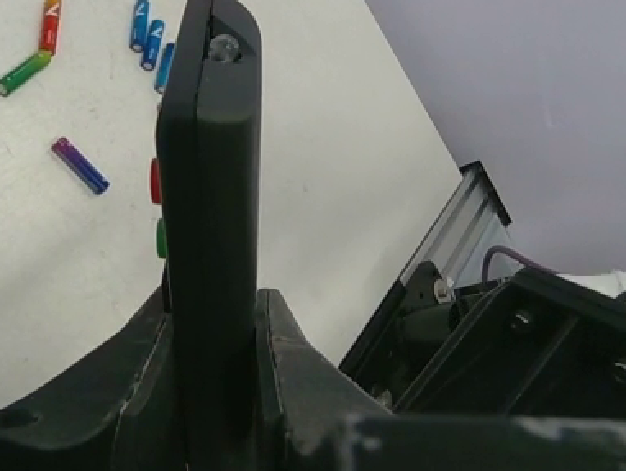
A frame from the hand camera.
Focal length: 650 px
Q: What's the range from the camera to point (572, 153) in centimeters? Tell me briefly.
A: 76.6 cm, roughly.
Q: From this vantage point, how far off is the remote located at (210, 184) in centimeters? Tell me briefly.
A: Roughly 8.6 cm from the viewpoint.
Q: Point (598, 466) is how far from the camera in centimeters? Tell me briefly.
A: 3.5 cm, roughly.
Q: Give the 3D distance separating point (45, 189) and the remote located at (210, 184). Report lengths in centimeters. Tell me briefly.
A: Just about 33.0 cm.
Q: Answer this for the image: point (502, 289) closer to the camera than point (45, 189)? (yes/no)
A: Yes
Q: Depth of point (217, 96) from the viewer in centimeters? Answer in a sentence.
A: It's 8.5 cm away.
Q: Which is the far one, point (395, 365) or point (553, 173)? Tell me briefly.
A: Farther: point (553, 173)
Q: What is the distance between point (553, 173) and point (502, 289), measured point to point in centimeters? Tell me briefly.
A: About 64.0 cm.
